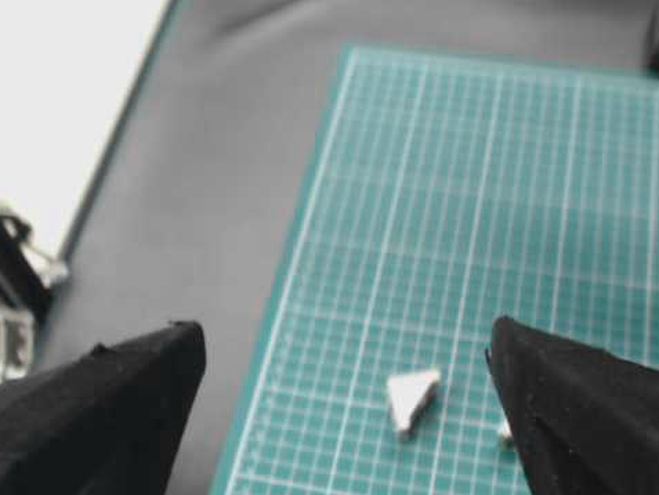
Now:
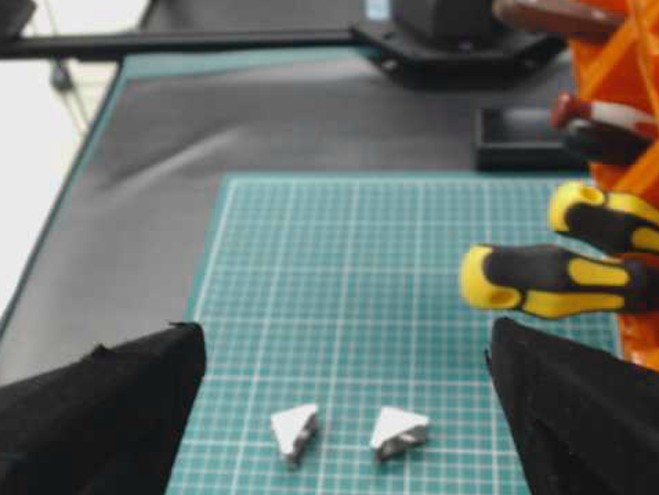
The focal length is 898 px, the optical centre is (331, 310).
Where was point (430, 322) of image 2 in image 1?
[576, 274]
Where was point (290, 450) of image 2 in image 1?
[406, 423]
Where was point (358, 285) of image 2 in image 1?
[494, 216]
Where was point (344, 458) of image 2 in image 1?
[465, 435]
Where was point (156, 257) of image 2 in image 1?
[259, 148]
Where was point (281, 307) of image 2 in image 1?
[401, 233]
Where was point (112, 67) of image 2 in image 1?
out of view
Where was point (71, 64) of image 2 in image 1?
out of view
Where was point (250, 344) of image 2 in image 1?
[363, 277]
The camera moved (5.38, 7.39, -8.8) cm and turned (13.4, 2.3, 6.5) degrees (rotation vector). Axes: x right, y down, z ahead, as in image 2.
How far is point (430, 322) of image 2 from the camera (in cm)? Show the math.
Match in image 1: (576, 274)
Lens distortion: small
With the camera's turn undone = (576, 274) rotated by (-13.4, -2.3, -6.5) degrees = (547, 459)
Shift in y = 459 - 322 = 137 px
Pixels from centre = 459 - 310 = 149 px
Depth = (focal length × move down - pixels from centre × move ahead) / shift = (898 × 7.39 - 149 × (-8.8)) / 137 = (6636.22 - (-1311.2)) / 137 = 7947.42 / 137 = 58.0 cm
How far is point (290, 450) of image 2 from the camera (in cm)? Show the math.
Match in image 1: (406, 423)
Lens distortion: small
With the camera's turn undone = (406, 423) rotated by (-13.4, -2.3, -6.5) degrees = (398, 638)
Shift in y = 638 - 450 = 188 px
Pixels from centre = 638 - 310 = 328 px
Depth = (focal length × move down - pixels from centre × move ahead) / shift = (898 × 7.39 - 328 × (-8.8)) / 188 = (6636.22 - (-2886.4)) / 188 = 9522.62 / 188 = 50.7 cm
